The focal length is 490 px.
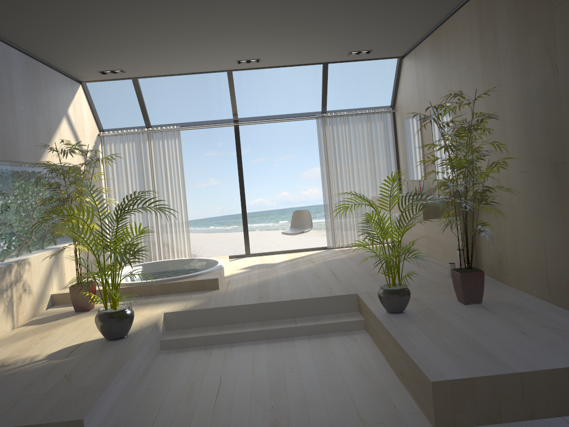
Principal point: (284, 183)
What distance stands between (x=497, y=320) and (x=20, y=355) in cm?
353

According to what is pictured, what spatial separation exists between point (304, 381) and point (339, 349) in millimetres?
638

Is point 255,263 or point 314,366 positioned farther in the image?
point 255,263

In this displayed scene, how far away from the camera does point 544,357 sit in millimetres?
2804

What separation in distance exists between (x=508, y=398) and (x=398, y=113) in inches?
212

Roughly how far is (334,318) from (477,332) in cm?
149

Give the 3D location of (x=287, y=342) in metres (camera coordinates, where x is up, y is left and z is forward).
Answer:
(-1.37, -0.02, 4.26)

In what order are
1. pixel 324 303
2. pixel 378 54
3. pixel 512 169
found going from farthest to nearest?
pixel 378 54 → pixel 324 303 → pixel 512 169

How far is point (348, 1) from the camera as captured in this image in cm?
463

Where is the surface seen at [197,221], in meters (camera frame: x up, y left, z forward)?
(-1.34, 3.10, 17.52)

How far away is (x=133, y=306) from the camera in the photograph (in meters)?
5.00

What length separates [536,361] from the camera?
109 inches

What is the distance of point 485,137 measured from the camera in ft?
15.4

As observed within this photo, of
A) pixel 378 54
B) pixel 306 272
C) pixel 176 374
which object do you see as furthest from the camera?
pixel 378 54

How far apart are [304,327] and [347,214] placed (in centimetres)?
342

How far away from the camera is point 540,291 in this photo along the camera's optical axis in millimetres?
3971

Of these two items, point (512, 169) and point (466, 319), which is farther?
point (512, 169)

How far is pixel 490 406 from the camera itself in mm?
2636

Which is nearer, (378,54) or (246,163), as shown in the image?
(378,54)

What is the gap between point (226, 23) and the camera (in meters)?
4.94

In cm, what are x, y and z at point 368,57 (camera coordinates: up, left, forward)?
(178, -119, 694)

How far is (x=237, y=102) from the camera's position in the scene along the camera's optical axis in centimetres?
1783

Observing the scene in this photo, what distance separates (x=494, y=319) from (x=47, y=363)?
320 centimetres
